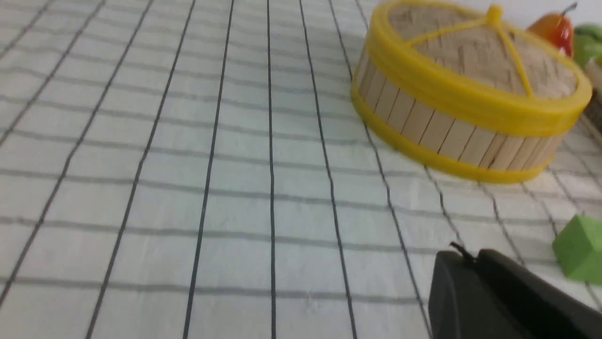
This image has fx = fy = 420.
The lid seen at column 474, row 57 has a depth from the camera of 0.37m.
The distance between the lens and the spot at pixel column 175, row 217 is 0.28m.
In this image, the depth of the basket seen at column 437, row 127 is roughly 0.37m.
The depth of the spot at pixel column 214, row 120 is 0.37m.
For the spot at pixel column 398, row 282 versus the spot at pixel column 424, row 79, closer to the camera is the spot at pixel column 398, row 282.
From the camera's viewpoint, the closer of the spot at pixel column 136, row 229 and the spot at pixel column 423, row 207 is the spot at pixel column 136, row 229.
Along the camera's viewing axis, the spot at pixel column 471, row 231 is 0.34m out.
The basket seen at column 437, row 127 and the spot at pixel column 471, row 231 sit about 0.09m from each other.
